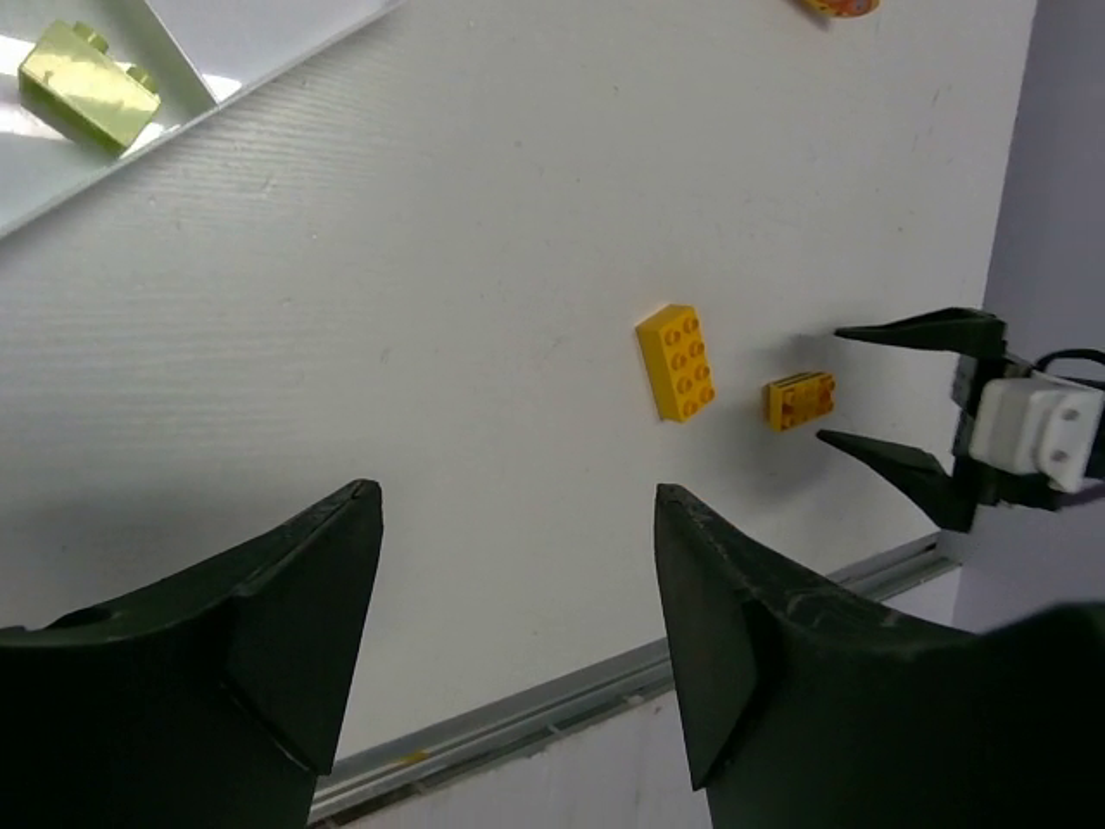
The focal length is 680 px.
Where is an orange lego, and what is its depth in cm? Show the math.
Pixel: (674, 346)
Edges: (663, 309), (692, 417)
Size in pixels = √((692 - 663)² + (417 - 309)²) = 112 px
Real size ≈ 6.7 cm
Depth = focal length · real size / size in pixels = 680 · 6.7 / 112 = 40.7 cm
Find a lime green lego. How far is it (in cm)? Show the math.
Pixel: (109, 102)
Edges: (66, 118), (111, 59)
Size in pixels = √((111 - 66)² + (118 - 59)²) = 74 px
Real size ≈ 2.3 cm
Depth = focal length · real size / size in pixels = 680 · 2.3 / 74 = 21.1 cm
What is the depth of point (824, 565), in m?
0.592
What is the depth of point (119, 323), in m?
0.243
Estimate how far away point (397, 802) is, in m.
0.362
